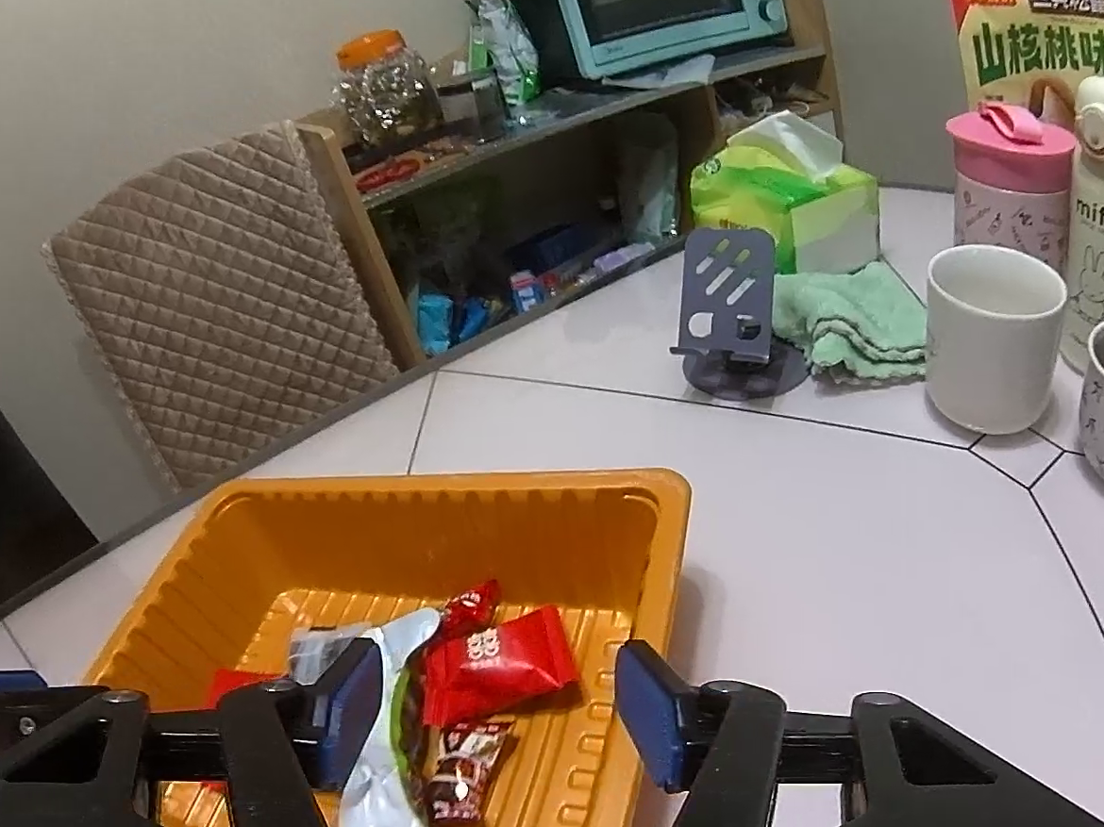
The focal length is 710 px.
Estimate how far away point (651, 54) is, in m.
0.972
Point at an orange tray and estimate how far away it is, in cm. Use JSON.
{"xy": [272, 558], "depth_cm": 40.4}
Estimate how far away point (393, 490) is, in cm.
34.5
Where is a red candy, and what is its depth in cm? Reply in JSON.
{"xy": [481, 673], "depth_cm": 29.4}
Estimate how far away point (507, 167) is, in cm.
129.5
